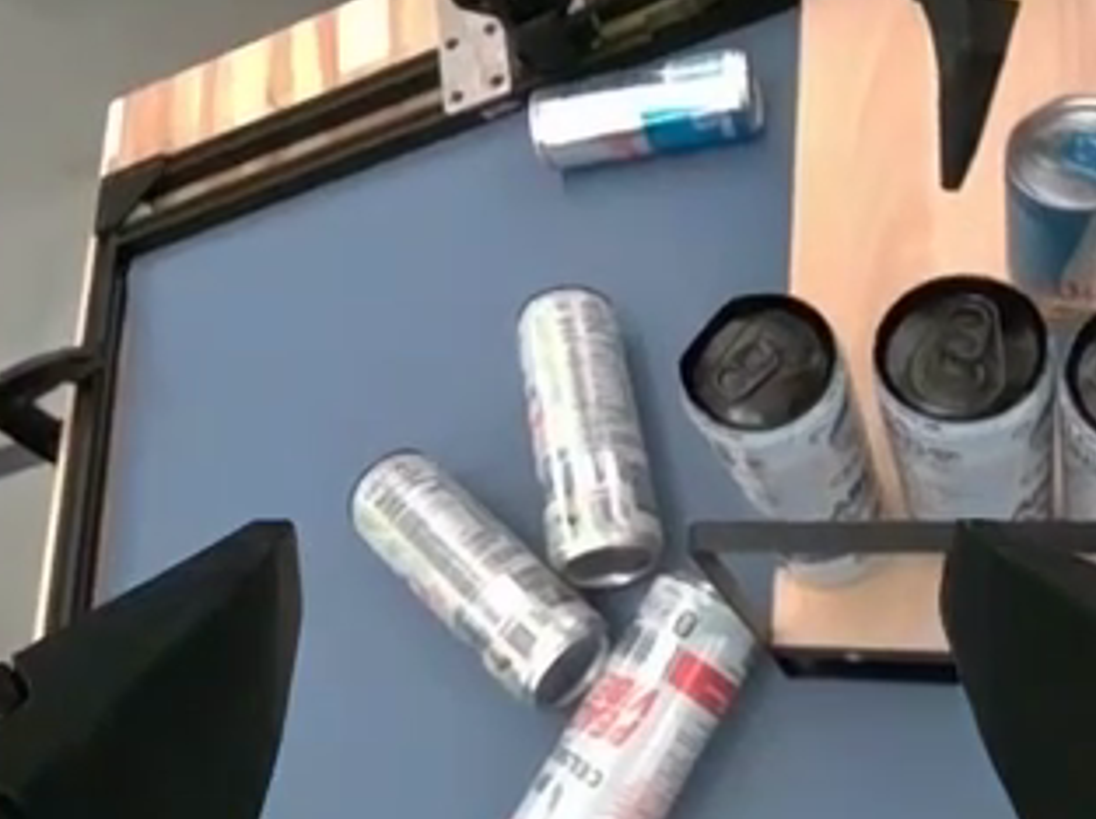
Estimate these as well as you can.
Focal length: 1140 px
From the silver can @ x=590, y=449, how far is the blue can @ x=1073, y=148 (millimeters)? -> 260 mm
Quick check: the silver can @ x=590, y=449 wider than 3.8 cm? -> yes
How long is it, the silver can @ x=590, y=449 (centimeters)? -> 16.2 cm
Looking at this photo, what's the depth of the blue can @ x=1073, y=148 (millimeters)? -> 416 mm
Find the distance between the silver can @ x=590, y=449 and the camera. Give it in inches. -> 22.5 in
